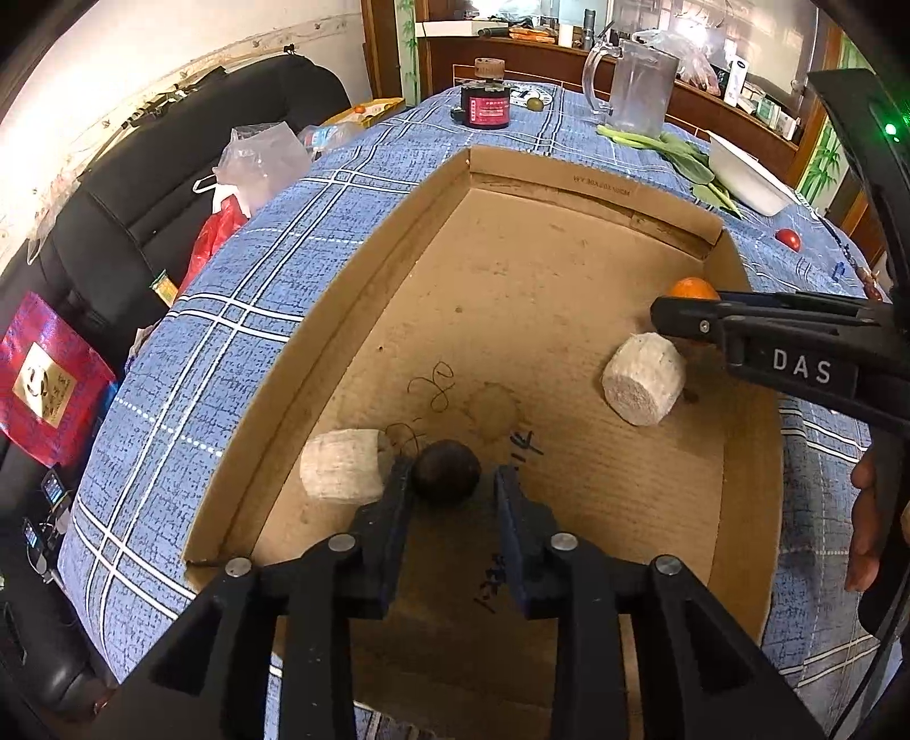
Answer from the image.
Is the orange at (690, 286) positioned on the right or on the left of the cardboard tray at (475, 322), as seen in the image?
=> right
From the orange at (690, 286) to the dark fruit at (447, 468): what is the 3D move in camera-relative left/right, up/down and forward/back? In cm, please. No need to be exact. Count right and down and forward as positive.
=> (-13, 8, -4)
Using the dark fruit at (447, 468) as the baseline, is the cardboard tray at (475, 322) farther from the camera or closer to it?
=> farther
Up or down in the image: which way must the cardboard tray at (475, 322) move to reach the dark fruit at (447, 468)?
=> down
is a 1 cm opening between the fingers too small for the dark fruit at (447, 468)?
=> yes
